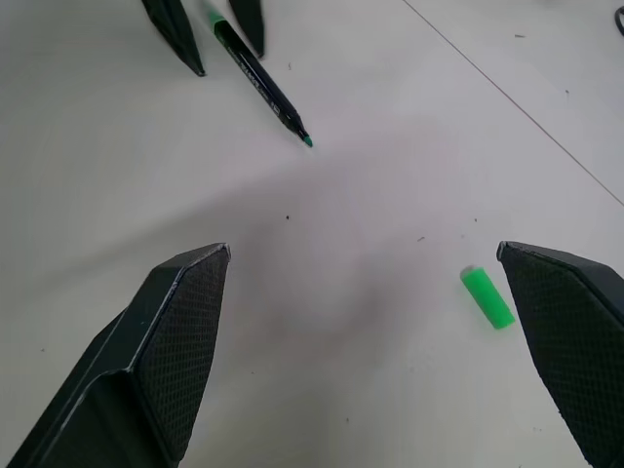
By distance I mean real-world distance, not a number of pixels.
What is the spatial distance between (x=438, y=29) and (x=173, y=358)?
0.391 metres

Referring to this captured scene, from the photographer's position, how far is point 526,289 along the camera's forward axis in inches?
3.57

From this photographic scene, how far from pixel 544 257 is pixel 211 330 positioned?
7.6cm

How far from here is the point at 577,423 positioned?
7.1 centimetres

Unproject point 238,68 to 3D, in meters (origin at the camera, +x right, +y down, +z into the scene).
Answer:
(-0.046, -0.111, 0.257)

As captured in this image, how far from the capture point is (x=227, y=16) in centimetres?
27.6

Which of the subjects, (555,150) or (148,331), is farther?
(555,150)

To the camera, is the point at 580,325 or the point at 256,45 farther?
the point at 256,45

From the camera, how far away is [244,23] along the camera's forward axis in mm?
251

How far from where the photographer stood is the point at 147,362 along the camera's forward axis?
6.0cm

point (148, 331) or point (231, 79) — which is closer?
point (148, 331)

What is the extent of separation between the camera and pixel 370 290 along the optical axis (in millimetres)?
200

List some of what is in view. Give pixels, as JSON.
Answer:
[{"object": "cap", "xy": [487, 297]}]

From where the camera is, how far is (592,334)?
6.6 cm

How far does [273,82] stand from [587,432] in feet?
0.751

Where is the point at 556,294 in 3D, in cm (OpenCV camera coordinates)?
(5.1, 1.2, 7.8)

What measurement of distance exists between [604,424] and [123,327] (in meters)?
0.083

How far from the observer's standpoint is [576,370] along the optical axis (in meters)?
0.071
